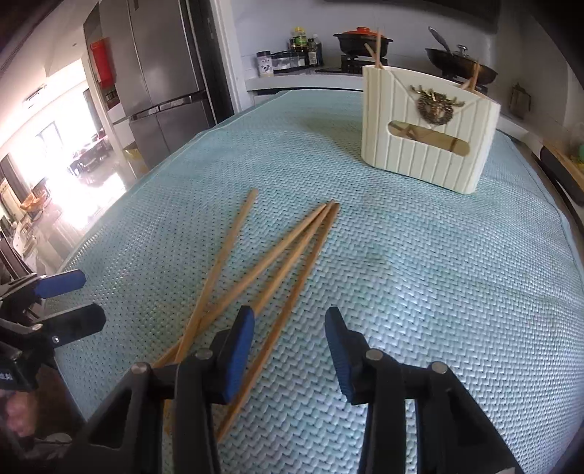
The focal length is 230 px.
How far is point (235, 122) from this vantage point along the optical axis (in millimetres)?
435

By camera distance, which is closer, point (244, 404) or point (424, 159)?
point (244, 404)

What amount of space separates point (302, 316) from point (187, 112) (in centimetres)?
107.7

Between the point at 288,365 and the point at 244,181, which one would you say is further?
the point at 244,181

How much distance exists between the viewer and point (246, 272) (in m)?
0.172

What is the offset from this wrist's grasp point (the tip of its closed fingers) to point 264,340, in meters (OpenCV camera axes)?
(-0.016, 0.020, 0.007)

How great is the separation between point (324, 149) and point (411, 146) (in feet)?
0.428

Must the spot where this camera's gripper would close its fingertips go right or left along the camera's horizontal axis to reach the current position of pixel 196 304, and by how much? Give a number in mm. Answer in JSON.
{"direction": "left", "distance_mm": 71}

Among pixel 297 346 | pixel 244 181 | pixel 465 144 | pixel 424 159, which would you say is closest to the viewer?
pixel 297 346

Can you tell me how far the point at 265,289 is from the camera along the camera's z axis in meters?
0.157

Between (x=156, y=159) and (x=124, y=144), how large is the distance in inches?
49.56

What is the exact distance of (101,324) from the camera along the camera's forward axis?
3.78 inches

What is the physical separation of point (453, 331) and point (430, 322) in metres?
0.021

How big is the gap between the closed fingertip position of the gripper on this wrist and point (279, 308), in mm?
22

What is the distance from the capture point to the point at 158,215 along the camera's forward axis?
245mm

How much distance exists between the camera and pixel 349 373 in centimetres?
6.8

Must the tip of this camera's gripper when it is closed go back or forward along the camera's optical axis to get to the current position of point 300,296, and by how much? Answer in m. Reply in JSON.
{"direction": "forward", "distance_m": 0.025}

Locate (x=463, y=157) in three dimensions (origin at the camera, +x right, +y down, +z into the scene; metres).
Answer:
(0.192, -0.105, 0.174)

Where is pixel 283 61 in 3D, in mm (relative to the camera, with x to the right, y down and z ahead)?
(-20, -777, 665)

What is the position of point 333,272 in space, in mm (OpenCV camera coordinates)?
(33, 15, 163)

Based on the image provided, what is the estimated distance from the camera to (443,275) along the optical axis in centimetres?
15.0

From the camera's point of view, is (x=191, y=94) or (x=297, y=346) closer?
(x=297, y=346)

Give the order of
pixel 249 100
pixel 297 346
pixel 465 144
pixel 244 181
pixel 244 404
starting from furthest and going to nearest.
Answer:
1. pixel 249 100
2. pixel 244 181
3. pixel 465 144
4. pixel 297 346
5. pixel 244 404

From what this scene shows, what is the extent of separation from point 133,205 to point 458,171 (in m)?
0.439

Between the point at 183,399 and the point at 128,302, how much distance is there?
163 millimetres

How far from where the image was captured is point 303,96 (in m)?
0.550

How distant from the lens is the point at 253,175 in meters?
0.268
